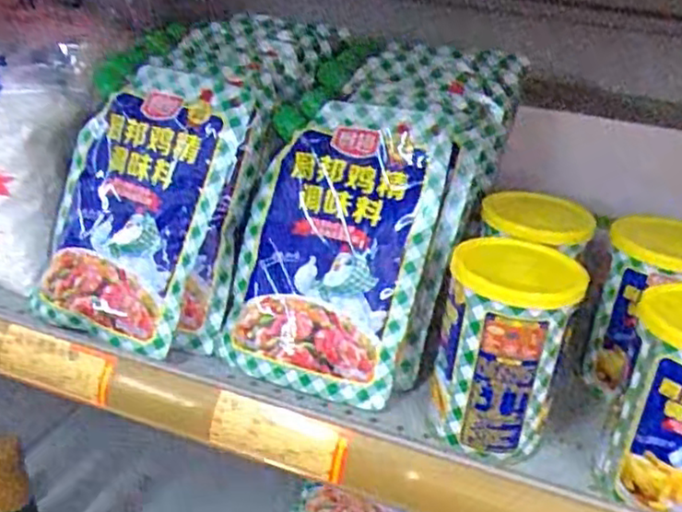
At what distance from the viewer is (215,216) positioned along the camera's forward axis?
480 millimetres

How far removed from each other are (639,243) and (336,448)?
0.227m

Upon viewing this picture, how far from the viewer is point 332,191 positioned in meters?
0.458

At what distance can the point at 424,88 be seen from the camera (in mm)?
478

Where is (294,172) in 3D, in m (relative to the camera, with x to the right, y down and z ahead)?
(-0.031, -0.056, 0.477)

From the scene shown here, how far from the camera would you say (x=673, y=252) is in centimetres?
44.1

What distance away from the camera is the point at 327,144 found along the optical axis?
0.464 metres

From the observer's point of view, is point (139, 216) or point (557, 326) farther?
point (139, 216)

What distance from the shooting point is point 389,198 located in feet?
1.504

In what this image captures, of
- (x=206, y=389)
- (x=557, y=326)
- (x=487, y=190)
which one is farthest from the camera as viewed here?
(x=487, y=190)

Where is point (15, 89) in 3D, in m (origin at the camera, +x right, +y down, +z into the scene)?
(-0.242, -0.124, 0.525)

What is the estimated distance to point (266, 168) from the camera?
0.490 m

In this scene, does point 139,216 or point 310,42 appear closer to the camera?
point 139,216

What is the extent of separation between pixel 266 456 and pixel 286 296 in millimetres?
101

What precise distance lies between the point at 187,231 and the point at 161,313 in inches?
2.23

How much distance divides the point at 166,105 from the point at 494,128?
22.4 cm

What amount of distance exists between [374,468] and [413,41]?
29.9 centimetres

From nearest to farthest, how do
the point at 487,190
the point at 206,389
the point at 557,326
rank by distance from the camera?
the point at 557,326, the point at 206,389, the point at 487,190

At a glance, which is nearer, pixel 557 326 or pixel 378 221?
pixel 557 326

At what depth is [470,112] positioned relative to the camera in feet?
1.546

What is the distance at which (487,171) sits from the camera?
49.2 centimetres

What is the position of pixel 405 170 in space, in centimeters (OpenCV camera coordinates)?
(4.2, -5.6, 46.0)

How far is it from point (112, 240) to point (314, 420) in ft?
0.606
